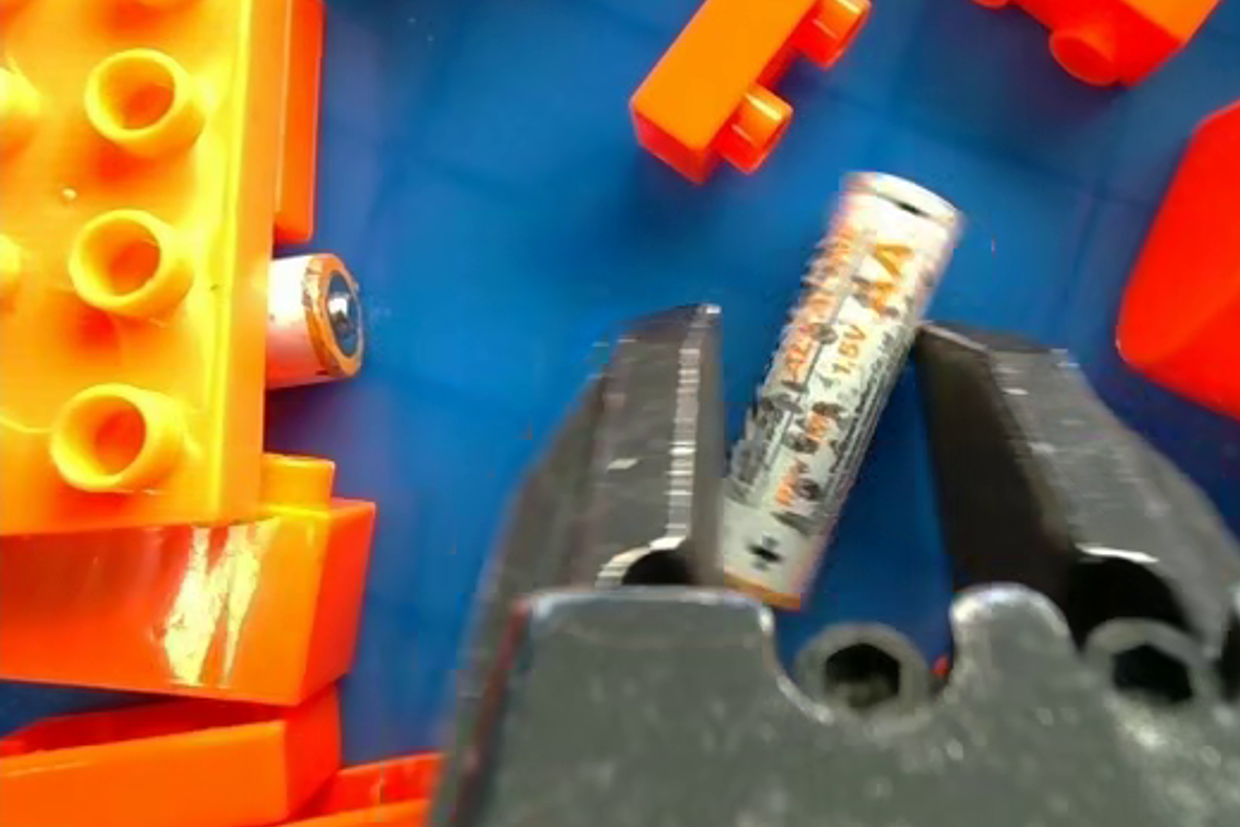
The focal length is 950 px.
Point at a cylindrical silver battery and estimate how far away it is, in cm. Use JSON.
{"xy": [839, 378], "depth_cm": 10.4}
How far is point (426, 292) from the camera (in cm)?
11.4
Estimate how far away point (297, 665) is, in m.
0.091
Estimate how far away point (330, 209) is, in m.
0.114
